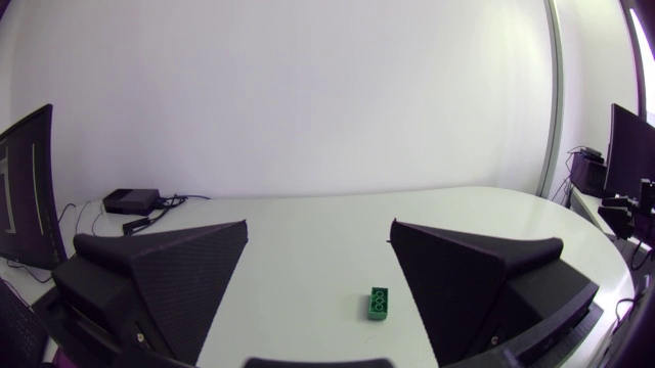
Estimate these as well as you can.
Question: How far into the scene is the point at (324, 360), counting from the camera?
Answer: 10.0 in

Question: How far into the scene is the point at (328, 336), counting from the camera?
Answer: 11.7 in

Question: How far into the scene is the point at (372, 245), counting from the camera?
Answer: 21.1 in

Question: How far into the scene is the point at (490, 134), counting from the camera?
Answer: 32.0 in

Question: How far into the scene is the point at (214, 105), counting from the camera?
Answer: 26.8 in

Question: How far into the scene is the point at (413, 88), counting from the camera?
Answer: 28.5 in

